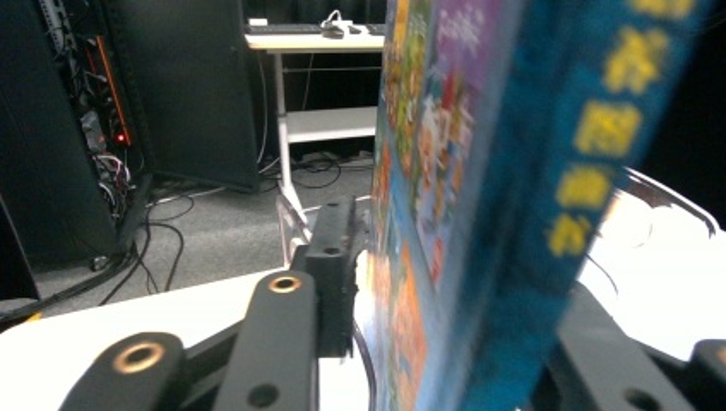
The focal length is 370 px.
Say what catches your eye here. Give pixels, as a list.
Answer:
- book [480, 196]

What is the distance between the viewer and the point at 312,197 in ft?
5.936
